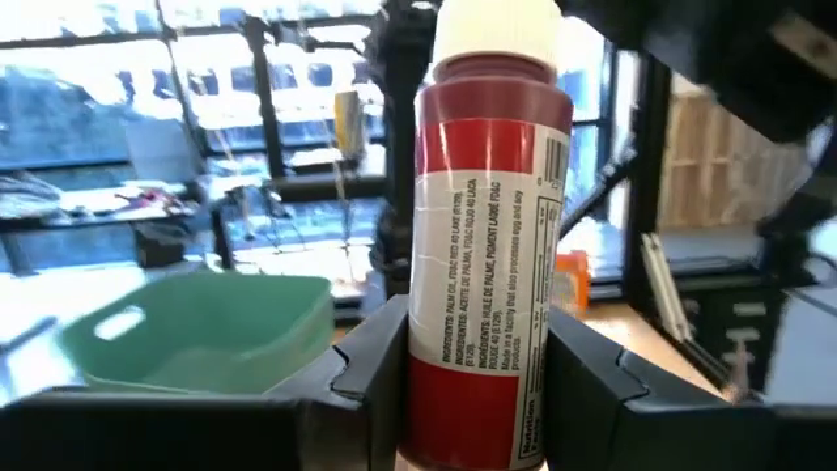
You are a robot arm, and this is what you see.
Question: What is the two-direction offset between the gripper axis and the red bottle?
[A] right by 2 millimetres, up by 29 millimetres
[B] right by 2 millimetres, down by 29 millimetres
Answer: A

